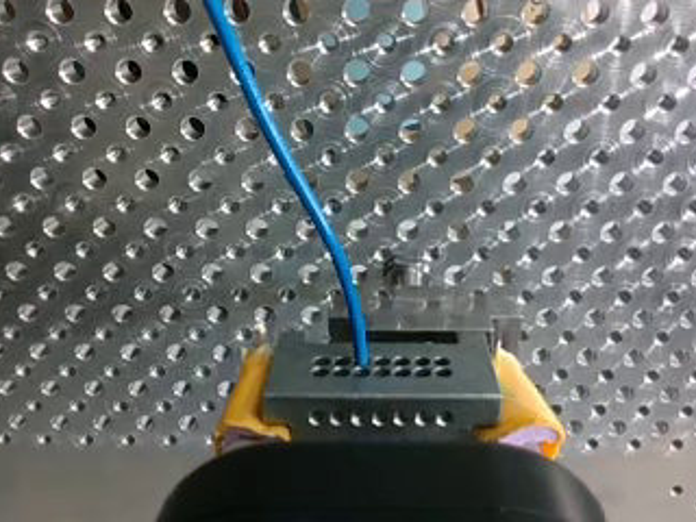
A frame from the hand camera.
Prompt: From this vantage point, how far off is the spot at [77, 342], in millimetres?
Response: Roughly 292 millimetres from the viewpoint.

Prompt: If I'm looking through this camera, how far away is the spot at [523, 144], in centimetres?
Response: 24.2 centimetres.

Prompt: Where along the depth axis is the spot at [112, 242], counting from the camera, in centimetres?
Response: Depth: 26.8 centimetres.

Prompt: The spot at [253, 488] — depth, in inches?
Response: Depth: 3.1 inches.

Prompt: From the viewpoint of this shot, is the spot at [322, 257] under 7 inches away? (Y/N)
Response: N

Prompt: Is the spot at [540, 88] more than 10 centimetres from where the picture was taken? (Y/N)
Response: Y

